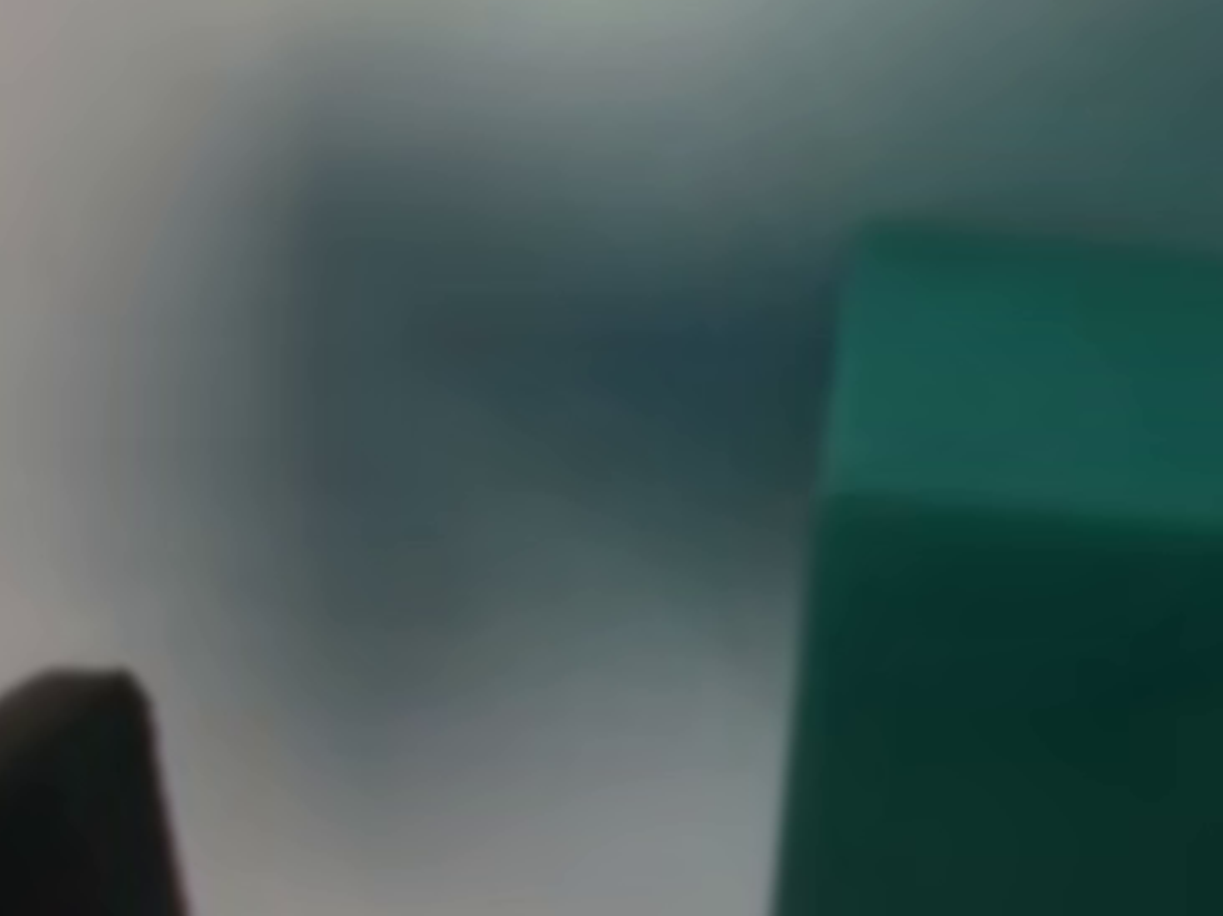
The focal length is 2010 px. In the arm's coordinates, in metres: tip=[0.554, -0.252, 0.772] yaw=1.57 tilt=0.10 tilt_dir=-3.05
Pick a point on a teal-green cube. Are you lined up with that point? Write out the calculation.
Teal-green cube: pixel (1207, 613)
Going straight down, the gripper lands at: (987, 757)
Error right in the picture ~ 0.011 m
Error up in the picture ~ 0.014 m
Picture right, in the arm's axes = (cos(yaw), sin(yaw)) = (cos(1.57), sin(1.57)) = (0.001, 1.000)
Picture up, in the arm's axes = (-sin(yaw), cos(yaw)) = (-1.000, 0.001)
Move = error right * picture right + error up * picture up = 0.011 * (0.001, 1.000) + 0.014 * (-1.000, 0.001) = (-0.014, 0.011) m
Target = tip + move = (0.554, -0.252) + (-0.014, 0.011) = (0.540, -0.241) m
Length of the move = sqrt((-0.014)**2 + 0.011**2) = 0.018 m
Lined up (within 0.02 m)? 0.018 < 0.02, so yes
